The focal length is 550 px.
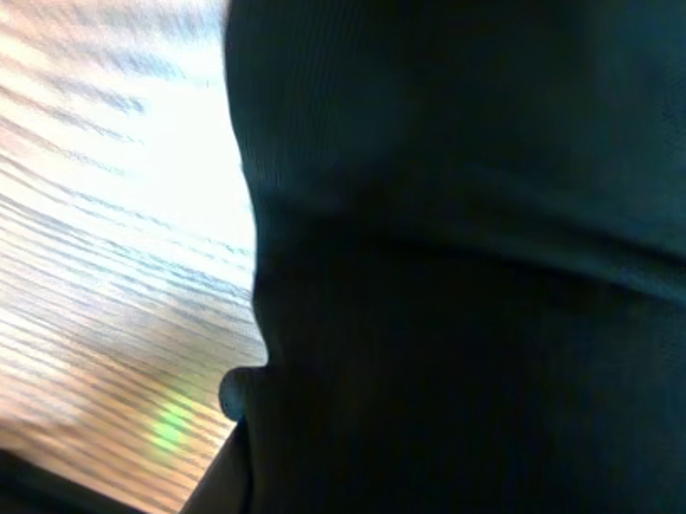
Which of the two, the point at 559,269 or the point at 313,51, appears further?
the point at 559,269

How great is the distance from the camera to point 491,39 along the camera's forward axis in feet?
0.293

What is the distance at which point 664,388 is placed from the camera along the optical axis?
12.1cm

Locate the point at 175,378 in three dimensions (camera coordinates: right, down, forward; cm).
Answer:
(-4.9, 3.5, 15.5)

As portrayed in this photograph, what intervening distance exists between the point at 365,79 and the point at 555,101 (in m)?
0.032

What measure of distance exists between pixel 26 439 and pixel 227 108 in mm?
157

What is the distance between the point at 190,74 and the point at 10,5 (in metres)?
0.036

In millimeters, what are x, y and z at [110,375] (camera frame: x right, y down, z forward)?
(-70, 36, 158)

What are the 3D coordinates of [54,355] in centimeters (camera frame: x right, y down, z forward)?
(-8.6, 3.0, 15.6)

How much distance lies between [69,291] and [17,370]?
4.7 centimetres

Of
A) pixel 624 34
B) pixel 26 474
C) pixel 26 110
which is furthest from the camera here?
pixel 26 474

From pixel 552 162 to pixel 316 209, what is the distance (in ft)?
0.147

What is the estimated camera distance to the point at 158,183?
4.53 inches

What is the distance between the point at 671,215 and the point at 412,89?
2.13 inches

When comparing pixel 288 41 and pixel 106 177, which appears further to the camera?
pixel 106 177

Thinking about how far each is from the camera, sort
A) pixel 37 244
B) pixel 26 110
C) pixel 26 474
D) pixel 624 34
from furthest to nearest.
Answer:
pixel 26 474 → pixel 37 244 → pixel 26 110 → pixel 624 34

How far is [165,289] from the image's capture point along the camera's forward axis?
0.439 feet

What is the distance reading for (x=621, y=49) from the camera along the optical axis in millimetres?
89

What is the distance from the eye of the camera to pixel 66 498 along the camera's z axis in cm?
20.0

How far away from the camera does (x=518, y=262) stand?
0.379 feet

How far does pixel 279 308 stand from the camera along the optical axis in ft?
0.400

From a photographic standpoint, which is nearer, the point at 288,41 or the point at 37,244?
the point at 288,41

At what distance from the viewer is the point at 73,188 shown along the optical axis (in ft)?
0.388
